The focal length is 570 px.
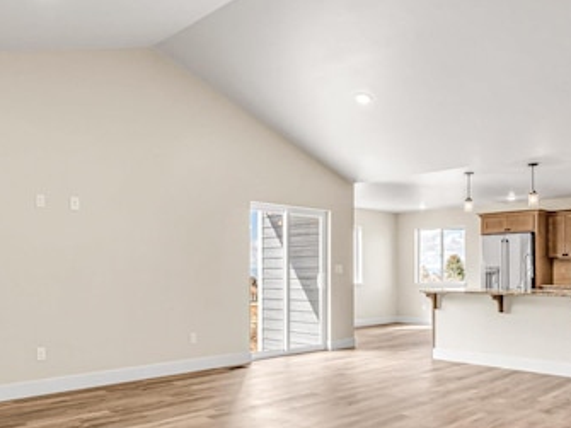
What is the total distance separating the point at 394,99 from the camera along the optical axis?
5755mm

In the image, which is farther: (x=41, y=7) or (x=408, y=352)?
(x=408, y=352)

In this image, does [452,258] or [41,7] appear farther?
[452,258]

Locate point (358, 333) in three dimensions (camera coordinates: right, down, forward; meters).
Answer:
(1.32, 2.15, 10.06)

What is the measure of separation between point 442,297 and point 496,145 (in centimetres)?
198

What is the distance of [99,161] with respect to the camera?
5737 millimetres

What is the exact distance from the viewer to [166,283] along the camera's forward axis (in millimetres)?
6069

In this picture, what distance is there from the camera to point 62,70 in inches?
219

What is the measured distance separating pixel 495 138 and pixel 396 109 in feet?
3.60

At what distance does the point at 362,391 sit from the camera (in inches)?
202

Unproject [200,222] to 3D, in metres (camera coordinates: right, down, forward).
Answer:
(-0.94, 0.11, 6.43)

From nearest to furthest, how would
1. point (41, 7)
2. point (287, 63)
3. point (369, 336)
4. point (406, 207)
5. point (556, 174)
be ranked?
point (41, 7)
point (287, 63)
point (556, 174)
point (369, 336)
point (406, 207)

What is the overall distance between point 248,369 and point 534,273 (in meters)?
5.91

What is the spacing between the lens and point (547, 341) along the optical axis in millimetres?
6015

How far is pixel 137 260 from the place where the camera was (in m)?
5.88

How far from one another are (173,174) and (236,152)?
909 millimetres

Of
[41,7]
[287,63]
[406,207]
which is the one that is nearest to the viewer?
[41,7]

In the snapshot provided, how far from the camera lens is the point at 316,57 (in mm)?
5390

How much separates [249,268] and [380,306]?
5.86 m

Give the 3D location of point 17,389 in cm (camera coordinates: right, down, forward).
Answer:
(-234, 155, 500)

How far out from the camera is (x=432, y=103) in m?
5.63

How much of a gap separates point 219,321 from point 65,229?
1.97 metres
